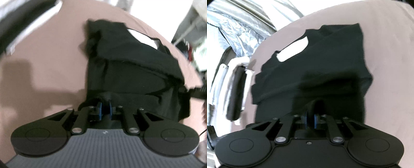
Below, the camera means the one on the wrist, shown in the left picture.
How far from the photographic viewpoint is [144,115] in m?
0.083

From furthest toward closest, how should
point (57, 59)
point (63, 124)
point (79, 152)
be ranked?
point (57, 59) > point (63, 124) > point (79, 152)

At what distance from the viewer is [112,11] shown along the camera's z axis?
1.299ft

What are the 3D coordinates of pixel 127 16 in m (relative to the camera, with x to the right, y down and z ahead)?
(0.127, -0.376, 0.421)

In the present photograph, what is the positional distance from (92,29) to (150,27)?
16.58 inches

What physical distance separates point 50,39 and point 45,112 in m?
0.203

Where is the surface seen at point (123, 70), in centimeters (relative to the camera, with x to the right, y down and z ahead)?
(4.8, -3.7, 23.7)

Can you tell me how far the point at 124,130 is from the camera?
0.213ft

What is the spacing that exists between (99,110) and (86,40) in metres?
0.231

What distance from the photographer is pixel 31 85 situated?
171 millimetres

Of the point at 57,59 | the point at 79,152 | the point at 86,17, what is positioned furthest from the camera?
the point at 86,17

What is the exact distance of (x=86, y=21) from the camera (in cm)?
29.8

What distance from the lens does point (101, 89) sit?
212mm

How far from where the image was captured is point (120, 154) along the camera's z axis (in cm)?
4.4

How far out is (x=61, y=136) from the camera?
55mm

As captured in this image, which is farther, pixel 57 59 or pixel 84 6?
pixel 84 6

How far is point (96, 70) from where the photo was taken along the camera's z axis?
223 millimetres

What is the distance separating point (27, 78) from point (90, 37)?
0.680 ft

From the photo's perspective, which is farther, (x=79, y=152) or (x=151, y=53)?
(x=151, y=53)

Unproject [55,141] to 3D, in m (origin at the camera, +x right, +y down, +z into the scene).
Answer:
(-0.032, 0.037, 0.050)

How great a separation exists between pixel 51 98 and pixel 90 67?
4.58 inches

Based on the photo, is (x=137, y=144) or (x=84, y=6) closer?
(x=137, y=144)

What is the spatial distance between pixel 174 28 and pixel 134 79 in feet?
2.331
